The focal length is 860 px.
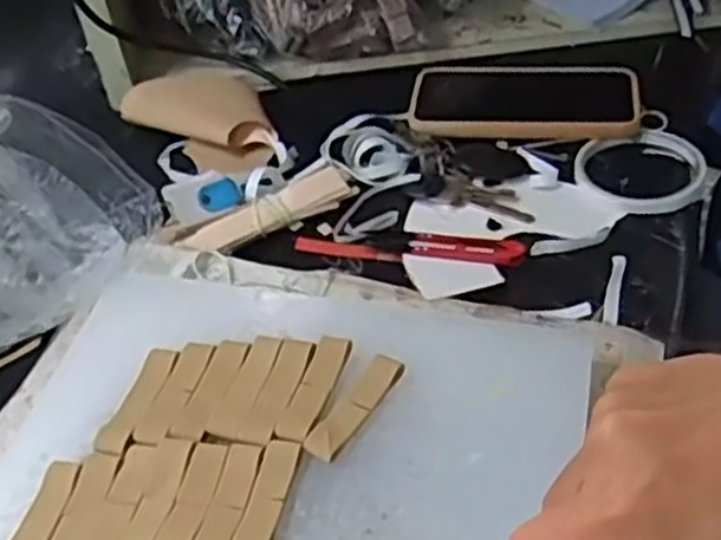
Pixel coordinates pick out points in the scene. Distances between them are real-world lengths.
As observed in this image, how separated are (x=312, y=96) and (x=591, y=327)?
1.093ft

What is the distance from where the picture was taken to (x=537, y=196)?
0.568m

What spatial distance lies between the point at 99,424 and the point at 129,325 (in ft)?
0.191

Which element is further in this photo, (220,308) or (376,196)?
(376,196)

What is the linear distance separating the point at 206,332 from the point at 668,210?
304 millimetres

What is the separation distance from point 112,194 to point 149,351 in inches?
3.90

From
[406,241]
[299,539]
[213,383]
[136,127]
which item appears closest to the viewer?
[299,539]

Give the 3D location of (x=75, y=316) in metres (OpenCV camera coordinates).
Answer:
(-0.149, 0.025, 0.466)

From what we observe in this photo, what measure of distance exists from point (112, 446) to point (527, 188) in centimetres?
31.8

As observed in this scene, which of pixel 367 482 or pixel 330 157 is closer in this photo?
pixel 367 482

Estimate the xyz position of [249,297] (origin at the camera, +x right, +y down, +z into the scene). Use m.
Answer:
(-0.058, 0.015, 0.465)

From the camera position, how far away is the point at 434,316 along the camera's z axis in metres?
0.459

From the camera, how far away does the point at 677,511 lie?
242 millimetres

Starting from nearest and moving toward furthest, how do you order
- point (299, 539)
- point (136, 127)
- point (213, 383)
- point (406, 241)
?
point (299, 539) < point (213, 383) < point (406, 241) < point (136, 127)

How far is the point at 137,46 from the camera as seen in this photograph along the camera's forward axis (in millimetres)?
673

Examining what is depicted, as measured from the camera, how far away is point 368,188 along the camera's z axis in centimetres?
57.9

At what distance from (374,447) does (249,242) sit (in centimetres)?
20.4

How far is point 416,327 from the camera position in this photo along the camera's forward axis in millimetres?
445

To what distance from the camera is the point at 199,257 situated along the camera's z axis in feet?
1.675

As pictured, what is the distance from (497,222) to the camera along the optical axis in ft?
1.816

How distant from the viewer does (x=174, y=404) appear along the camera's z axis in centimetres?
40.4

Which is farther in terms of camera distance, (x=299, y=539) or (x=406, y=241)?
(x=406, y=241)

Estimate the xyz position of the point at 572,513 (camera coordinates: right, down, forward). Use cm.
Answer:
(6.5, 7.5, 25.5)
